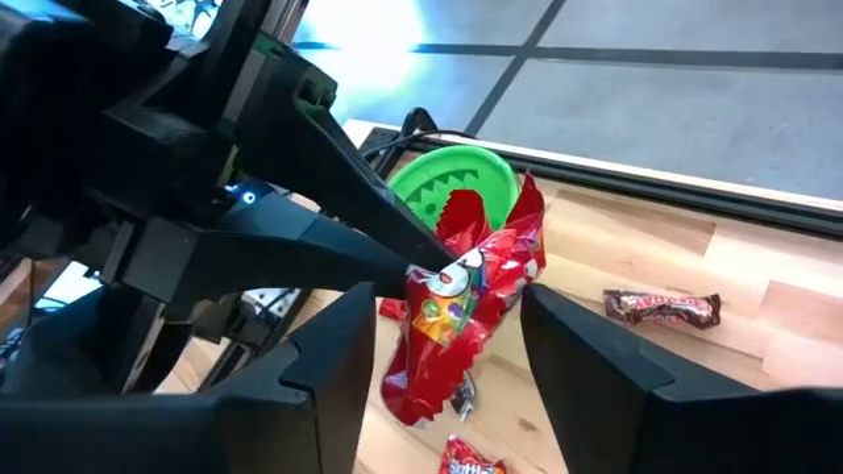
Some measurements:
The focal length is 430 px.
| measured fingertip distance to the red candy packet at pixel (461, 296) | 0.007 m |
